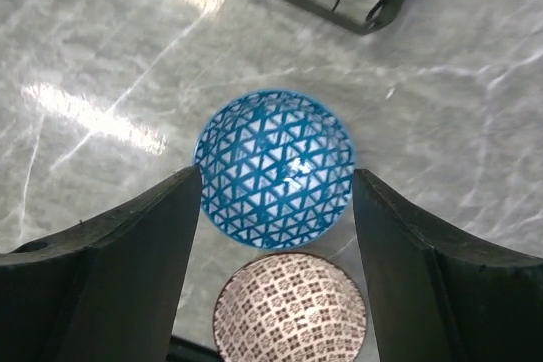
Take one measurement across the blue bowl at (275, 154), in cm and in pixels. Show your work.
Actual size ≈ 11.7 cm
Edges: (274, 90), (274, 248)
Size in pixels = 248 − 90 = 158 px
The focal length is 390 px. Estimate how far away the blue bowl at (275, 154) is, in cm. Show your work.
Depth = focal length × actual size ÷ size in pixels = 390 × 11.7 ÷ 158 = 28.9 cm
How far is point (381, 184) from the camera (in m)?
0.120
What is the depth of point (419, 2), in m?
0.325
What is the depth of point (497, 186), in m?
0.349
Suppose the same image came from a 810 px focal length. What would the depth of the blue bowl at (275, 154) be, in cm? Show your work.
Depth = focal length × actual size ÷ size in pixels = 810 × 11.7 ÷ 158 = 60.0 cm
